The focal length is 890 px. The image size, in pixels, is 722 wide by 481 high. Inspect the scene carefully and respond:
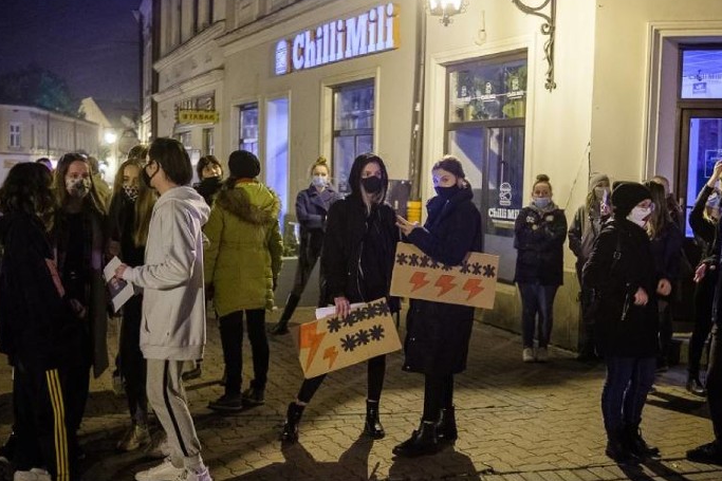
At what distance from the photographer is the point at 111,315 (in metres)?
5.62

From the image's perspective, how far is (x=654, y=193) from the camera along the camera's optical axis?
7034 mm

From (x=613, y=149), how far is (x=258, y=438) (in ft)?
16.3

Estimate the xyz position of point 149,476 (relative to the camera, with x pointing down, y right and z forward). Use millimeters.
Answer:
(1348, -1208, 5108)

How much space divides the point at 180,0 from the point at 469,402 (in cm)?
1960

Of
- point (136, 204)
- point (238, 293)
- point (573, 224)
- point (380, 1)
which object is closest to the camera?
point (136, 204)

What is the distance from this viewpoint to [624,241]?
5.47 meters

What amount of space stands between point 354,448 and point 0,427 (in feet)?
8.14

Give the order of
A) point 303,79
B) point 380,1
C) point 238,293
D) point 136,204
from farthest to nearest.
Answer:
point 303,79 > point 380,1 > point 238,293 > point 136,204

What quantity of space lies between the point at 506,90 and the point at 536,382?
13.8 ft

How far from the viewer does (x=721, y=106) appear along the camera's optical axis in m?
9.09

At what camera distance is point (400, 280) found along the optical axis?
5605mm

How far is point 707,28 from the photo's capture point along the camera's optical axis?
28.9 feet

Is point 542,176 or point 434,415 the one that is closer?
point 434,415

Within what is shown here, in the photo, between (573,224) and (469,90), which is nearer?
(573,224)

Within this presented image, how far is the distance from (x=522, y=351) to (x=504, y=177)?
8.69 ft

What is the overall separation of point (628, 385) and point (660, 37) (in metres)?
4.64

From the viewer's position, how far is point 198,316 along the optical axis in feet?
15.6

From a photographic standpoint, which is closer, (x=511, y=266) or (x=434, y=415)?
(x=434, y=415)

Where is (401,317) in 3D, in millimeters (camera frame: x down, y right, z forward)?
(963, 502, 11049)

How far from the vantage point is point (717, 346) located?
17.7 ft

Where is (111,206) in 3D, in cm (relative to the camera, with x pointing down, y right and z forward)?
(-21, -158, 568)

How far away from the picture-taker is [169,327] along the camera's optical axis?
463 centimetres
